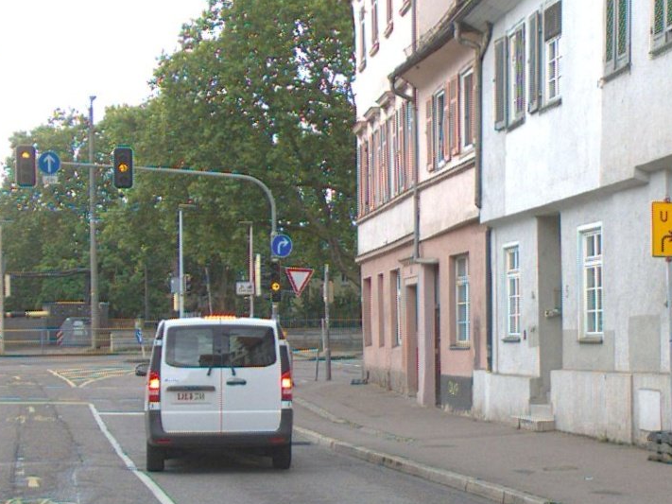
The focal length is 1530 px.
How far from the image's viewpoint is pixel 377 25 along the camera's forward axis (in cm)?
4083

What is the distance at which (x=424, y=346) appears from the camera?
33.8 m

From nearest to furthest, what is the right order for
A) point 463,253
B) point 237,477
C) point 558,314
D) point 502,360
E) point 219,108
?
point 237,477 → point 558,314 → point 502,360 → point 463,253 → point 219,108

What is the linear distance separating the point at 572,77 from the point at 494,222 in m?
5.28

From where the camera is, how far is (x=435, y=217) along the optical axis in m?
32.7

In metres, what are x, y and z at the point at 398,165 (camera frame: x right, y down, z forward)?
(1.53, -1.99, 37.14)

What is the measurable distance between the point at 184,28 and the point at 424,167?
36465mm

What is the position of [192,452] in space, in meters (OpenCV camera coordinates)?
(-1.76, 2.35, 18.83)

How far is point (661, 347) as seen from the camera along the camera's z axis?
19935mm

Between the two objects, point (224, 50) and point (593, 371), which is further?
point (224, 50)

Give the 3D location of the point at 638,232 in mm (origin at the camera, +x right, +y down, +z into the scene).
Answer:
(4164, -269, 20878)

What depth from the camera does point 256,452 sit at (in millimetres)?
19773

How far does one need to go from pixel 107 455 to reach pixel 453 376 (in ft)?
34.9

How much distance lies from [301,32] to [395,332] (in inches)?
1375

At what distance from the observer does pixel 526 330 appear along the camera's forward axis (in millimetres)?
26619

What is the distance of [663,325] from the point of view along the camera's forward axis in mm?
19820

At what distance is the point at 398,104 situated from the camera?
122 feet

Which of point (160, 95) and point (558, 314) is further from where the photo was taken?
point (160, 95)

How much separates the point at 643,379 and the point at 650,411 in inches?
18.6

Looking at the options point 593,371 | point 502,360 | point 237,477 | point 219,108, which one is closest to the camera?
point 237,477

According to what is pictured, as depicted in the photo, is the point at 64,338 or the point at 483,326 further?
the point at 64,338

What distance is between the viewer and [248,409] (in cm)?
1875

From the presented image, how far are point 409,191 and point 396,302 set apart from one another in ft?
12.3
